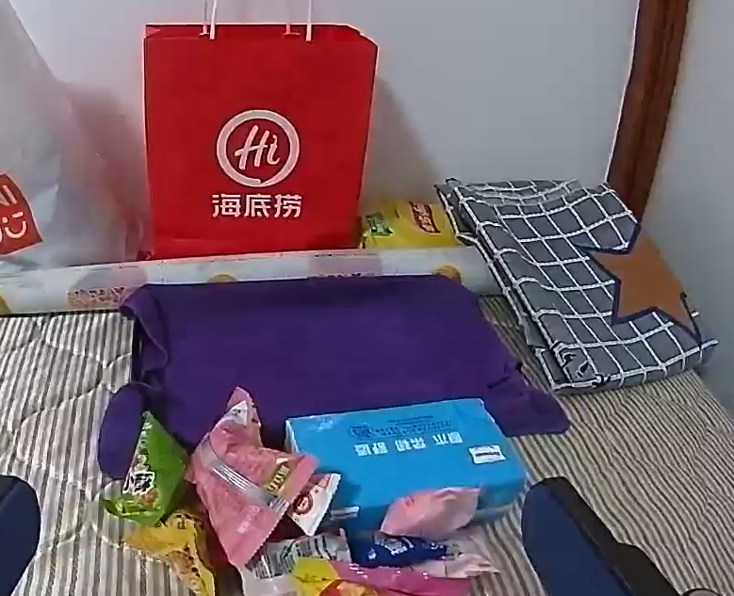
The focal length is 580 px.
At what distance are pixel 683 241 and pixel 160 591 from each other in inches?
31.41

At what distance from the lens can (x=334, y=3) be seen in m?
0.620

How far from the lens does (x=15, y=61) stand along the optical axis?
0.419 m

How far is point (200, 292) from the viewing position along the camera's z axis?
1.835 ft

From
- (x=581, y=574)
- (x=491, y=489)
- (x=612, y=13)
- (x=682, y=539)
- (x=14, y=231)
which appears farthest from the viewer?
(x=612, y=13)

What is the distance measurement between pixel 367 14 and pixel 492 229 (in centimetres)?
29.4

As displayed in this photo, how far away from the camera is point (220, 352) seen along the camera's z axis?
20.78 inches

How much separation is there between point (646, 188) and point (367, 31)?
0.496 metres

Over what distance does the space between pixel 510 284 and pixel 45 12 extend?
603 millimetres

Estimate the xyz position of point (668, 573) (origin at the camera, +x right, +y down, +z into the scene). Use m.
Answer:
(0.248, 0.212, 0.379)

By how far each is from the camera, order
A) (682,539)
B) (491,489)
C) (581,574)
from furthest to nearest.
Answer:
(682,539) → (491,489) → (581,574)

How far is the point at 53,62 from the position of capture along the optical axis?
0.553 metres

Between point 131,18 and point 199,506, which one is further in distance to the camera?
point 131,18

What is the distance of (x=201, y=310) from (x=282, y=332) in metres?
0.084

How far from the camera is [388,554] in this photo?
1.048 feet

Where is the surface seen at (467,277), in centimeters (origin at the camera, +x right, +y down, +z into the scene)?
(11.5, -2.4, 65.5)

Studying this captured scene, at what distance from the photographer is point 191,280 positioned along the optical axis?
56.1 cm

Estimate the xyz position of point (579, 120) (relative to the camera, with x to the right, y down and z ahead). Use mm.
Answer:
(323, -263, 801)

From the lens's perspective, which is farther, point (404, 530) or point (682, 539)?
point (682, 539)

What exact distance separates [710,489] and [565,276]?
29.8 cm

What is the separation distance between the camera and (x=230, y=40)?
50.0 cm

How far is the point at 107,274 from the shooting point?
53.6 cm

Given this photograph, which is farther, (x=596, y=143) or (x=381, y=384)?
(x=596, y=143)
